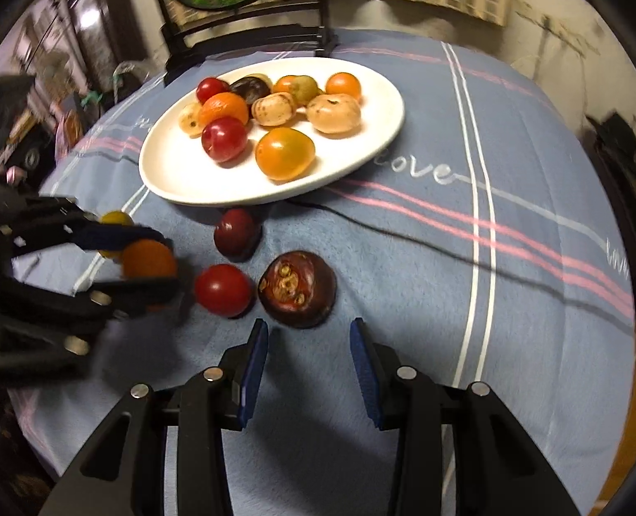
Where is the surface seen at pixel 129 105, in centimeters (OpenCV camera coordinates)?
(-38.5, -32.0, 34.5)

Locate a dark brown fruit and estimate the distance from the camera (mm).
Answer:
[298,289], 126 mm

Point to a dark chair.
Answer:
(247, 37)

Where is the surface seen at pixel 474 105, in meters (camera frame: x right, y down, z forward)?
(0.185, -0.179, 0.217)

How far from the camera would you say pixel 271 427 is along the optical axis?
10.9 centimetres

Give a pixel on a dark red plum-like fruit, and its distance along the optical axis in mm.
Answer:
[236,232], 144 mm

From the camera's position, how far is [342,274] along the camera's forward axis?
147 millimetres

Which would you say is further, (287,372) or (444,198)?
(444,198)

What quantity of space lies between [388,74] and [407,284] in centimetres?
29.0

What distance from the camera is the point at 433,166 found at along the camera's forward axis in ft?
0.59

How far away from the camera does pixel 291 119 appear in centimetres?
22.0

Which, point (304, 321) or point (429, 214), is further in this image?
point (429, 214)

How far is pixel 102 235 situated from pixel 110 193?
16.5cm

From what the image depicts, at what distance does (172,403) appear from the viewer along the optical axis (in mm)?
63

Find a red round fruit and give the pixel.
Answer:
(224, 289)

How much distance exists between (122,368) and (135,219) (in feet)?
0.45

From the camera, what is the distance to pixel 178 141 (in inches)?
8.82

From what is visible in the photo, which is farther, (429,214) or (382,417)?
(429,214)

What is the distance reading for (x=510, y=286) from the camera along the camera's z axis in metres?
0.13

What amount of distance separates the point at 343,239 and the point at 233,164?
118mm

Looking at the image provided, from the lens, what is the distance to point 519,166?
17.0 cm
